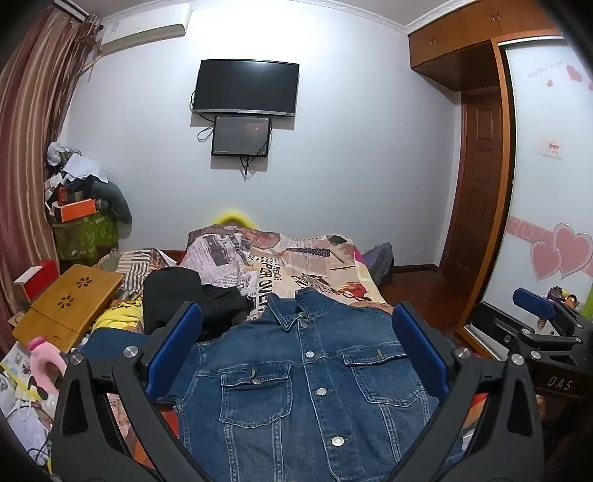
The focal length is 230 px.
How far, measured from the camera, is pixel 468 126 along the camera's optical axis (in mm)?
1575

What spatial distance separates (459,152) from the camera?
1.757 m

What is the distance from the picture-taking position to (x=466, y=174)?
1700 mm

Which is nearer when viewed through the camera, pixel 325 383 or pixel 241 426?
pixel 241 426

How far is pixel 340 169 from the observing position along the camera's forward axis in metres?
1.682

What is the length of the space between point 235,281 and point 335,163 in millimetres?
1284

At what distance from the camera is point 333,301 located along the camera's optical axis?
54.6cm

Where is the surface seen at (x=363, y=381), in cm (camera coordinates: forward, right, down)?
(30.9, 10.8, 23.3)

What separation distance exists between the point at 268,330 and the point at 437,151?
7.267 feet

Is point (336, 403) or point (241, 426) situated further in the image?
point (336, 403)

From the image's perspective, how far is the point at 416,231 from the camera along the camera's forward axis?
202.8 cm

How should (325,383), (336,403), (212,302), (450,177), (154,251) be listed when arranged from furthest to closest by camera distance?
1. (450,177)
2. (154,251)
3. (212,302)
4. (325,383)
5. (336,403)

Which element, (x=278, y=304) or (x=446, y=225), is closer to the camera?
(x=278, y=304)

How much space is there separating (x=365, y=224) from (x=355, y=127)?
808mm

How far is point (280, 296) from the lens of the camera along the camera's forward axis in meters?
0.593

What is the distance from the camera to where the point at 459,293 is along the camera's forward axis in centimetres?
172.7

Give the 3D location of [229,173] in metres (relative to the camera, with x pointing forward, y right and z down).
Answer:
(1.526, -0.485, -0.468)

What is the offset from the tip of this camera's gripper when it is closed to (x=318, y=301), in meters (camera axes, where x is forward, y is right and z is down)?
(0.408, 0.052, 0.116)

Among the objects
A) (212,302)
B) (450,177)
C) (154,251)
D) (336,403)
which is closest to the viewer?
(336,403)

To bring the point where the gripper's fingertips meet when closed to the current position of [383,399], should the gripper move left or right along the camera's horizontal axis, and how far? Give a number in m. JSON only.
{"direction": "right", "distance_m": 0.129}

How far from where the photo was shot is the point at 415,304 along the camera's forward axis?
1580mm

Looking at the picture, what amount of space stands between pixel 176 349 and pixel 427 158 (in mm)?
2285

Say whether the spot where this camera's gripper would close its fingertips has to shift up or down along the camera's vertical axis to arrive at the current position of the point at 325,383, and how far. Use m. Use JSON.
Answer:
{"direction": "down", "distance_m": 0.203}

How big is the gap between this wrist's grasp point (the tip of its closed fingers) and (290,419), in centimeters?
24.6

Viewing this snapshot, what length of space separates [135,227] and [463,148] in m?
3.057

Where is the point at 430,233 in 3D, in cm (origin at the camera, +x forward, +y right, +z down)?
(207.5, 137.7, -6.3)

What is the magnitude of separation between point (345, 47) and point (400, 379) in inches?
81.92
